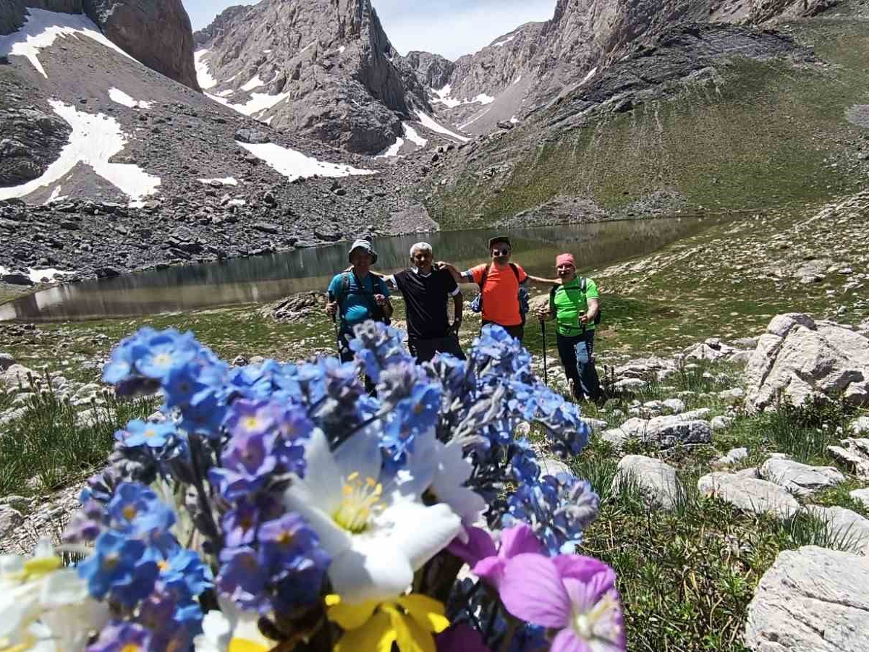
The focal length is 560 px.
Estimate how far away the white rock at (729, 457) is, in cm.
543.8
